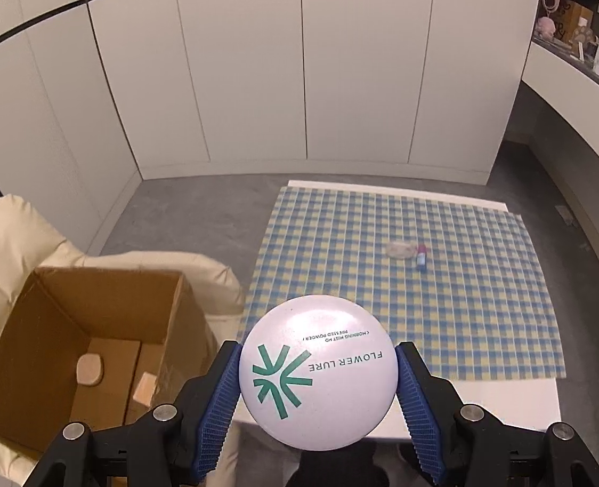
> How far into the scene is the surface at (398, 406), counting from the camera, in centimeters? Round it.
42 centimeters from the camera.
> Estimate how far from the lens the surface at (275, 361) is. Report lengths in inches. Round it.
About 4 inches.
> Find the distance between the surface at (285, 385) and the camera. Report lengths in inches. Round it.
4 inches from the camera.
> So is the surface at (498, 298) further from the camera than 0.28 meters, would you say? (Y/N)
Y.
